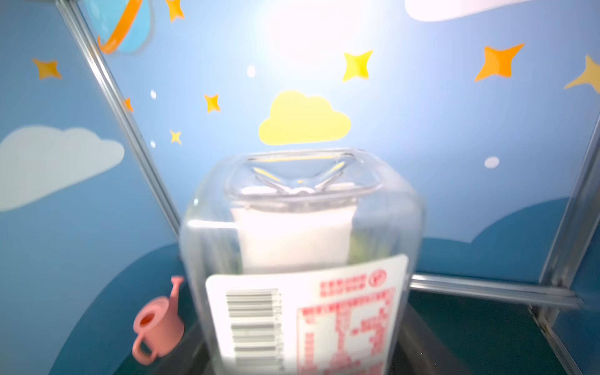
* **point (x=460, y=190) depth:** 49.5 cm.
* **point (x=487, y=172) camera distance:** 46.1 cm.
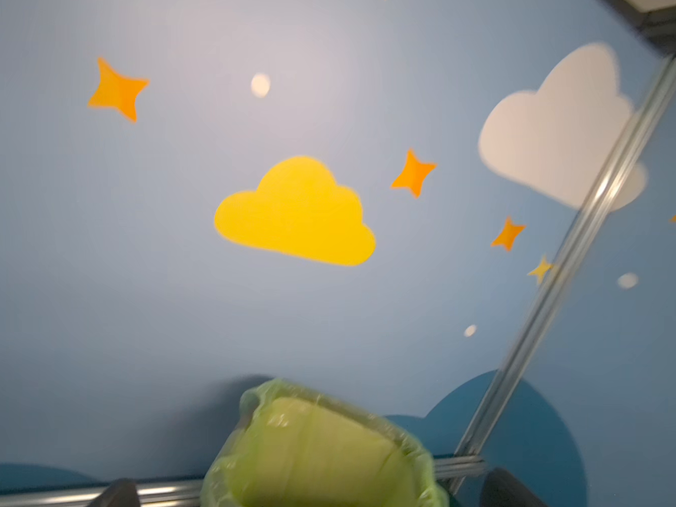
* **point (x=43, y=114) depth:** 31.7 cm.
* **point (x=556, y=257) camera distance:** 73.7 cm.
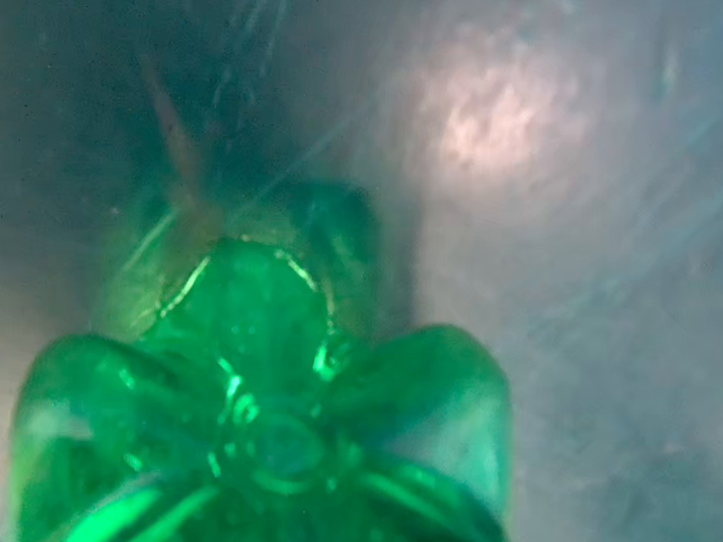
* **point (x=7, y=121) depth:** 5.8 cm.
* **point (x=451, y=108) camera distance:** 7.2 cm.
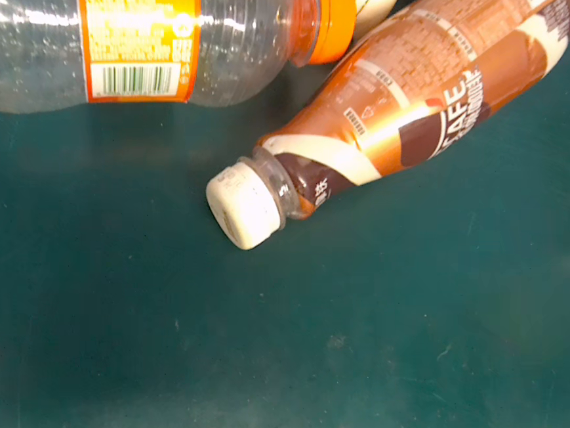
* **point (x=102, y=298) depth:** 17.3 cm.
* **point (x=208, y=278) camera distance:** 19.2 cm.
